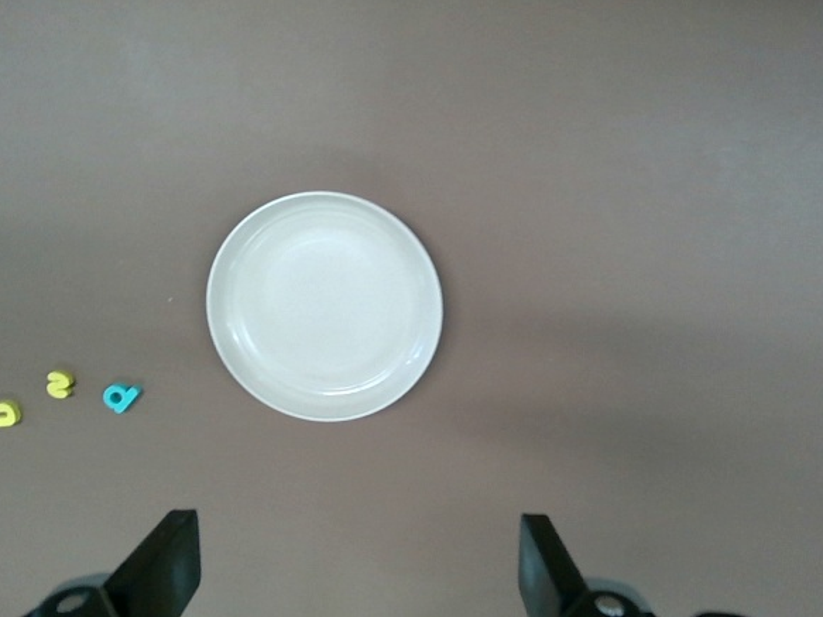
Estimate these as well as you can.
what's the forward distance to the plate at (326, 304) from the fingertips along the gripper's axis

12.7 inches

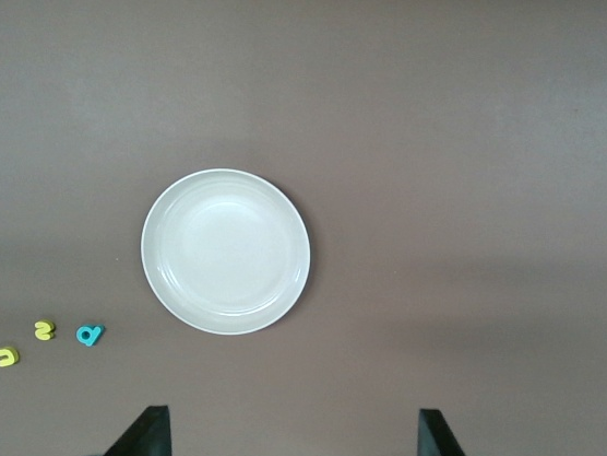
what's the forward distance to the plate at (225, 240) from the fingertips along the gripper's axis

14.0 inches

